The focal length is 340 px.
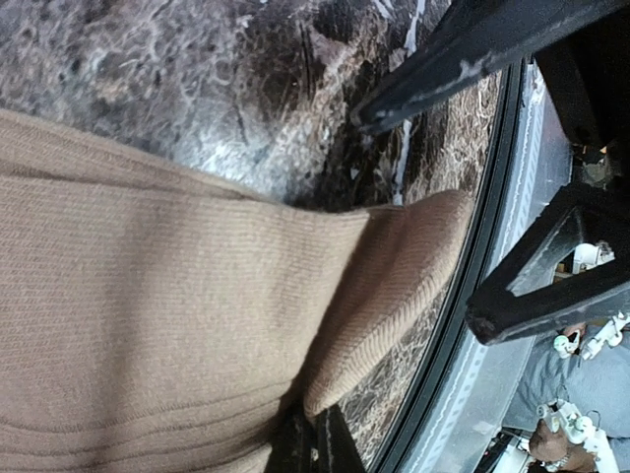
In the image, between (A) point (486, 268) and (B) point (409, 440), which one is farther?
(A) point (486, 268)

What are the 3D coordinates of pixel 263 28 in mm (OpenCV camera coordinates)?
(-10, -50, 70)

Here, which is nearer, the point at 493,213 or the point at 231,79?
the point at 231,79

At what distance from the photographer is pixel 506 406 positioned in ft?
1.545

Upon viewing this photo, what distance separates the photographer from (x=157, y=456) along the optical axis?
0.199 feet

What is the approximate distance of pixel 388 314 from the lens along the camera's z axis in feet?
0.274

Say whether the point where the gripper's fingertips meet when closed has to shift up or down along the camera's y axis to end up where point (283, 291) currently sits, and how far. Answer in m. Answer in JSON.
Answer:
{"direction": "up", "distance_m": 0.039}

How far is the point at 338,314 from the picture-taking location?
89 mm

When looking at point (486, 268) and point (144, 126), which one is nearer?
point (144, 126)

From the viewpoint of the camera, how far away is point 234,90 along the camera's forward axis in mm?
69

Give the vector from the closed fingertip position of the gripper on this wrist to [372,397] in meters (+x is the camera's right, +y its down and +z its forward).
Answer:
(0.026, 0.018, 0.044)

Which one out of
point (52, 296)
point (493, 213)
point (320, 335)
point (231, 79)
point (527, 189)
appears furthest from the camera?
point (527, 189)

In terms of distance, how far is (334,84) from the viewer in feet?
0.289

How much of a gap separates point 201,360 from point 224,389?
0.035 ft

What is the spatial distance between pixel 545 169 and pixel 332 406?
0.362 m

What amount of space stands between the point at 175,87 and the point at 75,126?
0.022 meters

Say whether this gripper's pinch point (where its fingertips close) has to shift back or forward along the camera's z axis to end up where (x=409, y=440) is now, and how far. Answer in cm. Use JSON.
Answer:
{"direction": "forward", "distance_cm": 9.0}

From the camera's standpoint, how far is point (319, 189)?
0.300 feet

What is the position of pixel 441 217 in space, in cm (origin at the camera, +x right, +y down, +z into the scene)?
(3.8, -0.6, 8.9)

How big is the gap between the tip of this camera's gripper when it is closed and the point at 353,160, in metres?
0.076

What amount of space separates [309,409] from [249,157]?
6.6 cm

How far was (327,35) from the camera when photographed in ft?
0.272

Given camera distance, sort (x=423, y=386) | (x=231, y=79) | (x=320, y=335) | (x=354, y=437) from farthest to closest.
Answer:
(x=423, y=386) > (x=354, y=437) > (x=320, y=335) > (x=231, y=79)

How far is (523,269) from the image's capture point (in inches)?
3.13

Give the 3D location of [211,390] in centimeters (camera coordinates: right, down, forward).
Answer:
(-2.1, 3.4, 6.8)

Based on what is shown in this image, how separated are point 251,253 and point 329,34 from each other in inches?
2.52

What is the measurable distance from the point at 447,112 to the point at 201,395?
14.1cm
